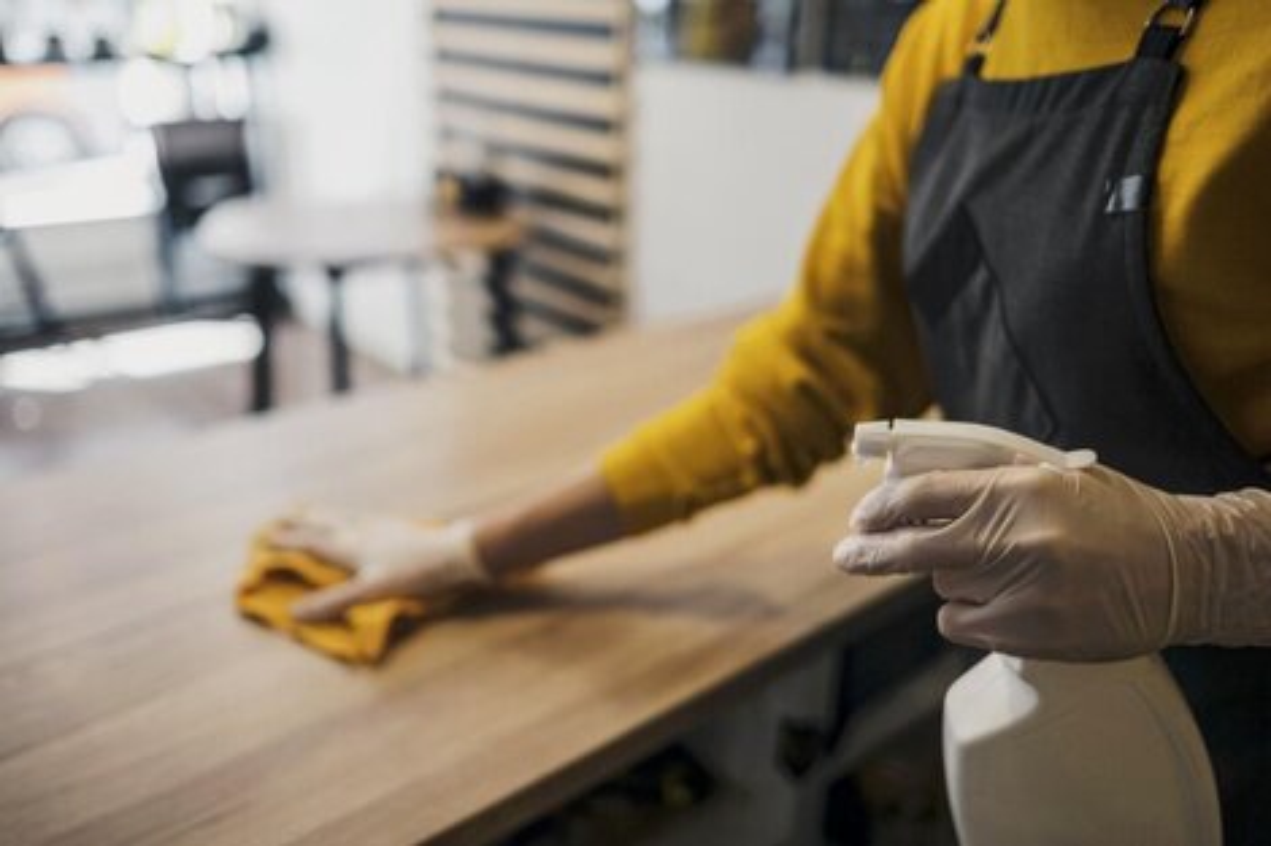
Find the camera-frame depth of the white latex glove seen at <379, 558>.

approximately 1.22 meters

